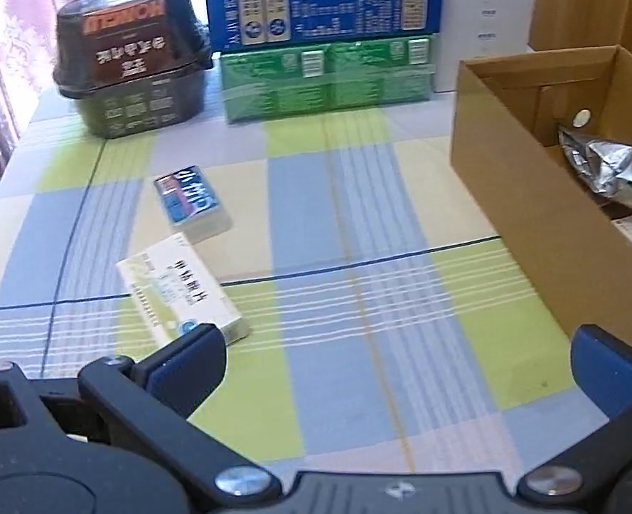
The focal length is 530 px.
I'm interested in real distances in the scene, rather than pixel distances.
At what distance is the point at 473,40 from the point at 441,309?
0.38 meters

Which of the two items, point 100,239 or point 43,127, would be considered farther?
point 43,127

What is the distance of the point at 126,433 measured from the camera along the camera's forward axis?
80mm

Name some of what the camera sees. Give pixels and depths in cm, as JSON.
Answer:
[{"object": "small blue card pack", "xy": [190, 201], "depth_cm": 51.0}, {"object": "brown cardboard box", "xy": [523, 201], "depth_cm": 42.4}, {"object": "white-green medicine box", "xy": [183, 290], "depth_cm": 44.3}, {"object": "white carton", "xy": [488, 3], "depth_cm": 58.7}, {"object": "black tub", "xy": [133, 66], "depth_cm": 57.1}]

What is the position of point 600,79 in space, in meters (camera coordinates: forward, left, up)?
(0.523, -0.325, 0.202)

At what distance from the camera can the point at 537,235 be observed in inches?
16.31

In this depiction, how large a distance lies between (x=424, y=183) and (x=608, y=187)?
7.70 inches

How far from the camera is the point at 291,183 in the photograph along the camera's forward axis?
56.9 cm

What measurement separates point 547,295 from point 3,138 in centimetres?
173.9

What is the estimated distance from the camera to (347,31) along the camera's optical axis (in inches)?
22.96

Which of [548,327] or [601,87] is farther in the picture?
[601,87]

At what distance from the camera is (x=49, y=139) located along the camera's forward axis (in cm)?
65.8

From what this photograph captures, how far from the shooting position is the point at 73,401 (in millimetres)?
93

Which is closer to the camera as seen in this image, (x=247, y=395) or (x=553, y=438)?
(x=553, y=438)

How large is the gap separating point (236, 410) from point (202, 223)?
0.19 metres

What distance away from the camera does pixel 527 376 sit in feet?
1.27

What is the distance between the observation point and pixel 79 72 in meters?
0.56

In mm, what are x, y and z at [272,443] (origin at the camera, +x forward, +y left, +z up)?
(370, 34, -135)
